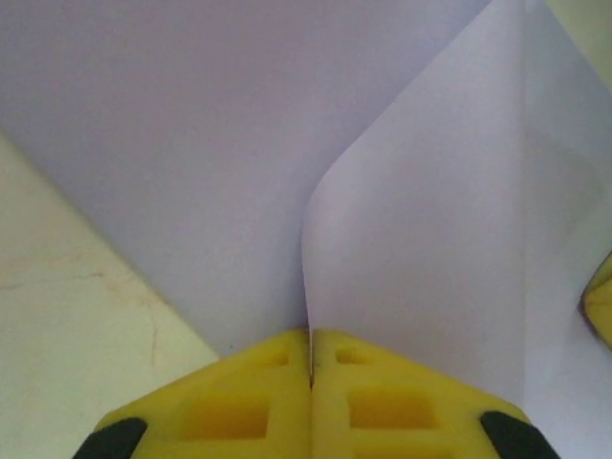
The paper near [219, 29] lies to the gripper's left.
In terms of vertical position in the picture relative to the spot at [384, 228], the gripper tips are further down.
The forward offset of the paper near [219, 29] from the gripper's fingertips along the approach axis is 2.8 centimeters.
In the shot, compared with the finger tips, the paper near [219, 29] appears higher.
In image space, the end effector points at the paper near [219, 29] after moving up.
